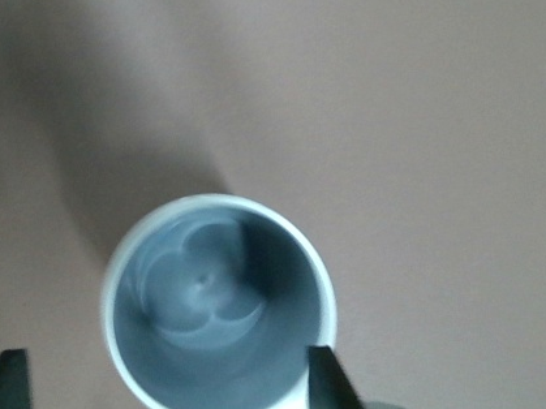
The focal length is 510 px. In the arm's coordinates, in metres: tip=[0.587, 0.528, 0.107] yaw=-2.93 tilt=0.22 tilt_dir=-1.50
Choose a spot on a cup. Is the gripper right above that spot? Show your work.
Cup: pixel (218, 298)
Where the gripper would land: (174, 309)
Gap right in the image ≈ 0.022 m
Gap up in the image ≈ 0.004 m
Image right, in the arm's axes = (cos(yaw), sin(yaw)) = (cos(-2.93), sin(-2.93)) = (-0.978, -0.210)
Image up, in the arm's axes = (-sin(yaw), cos(yaw)) = (0.210, -0.978)
Move = gap right × image right + gap up × image up = 0.022 × (-0.978, -0.210) + 0.004 × (0.210, -0.978) = (-0.021, -0.009) m
Target = tip + move = (0.587, 0.528) + (-0.021, -0.009) = (0.566, 0.519) m
Distance to move = √((-0.021)² + (-0.009)²) = 0.023 m
Lined up (within 0.02 m)? 0.023 ≥ 0.02, so no
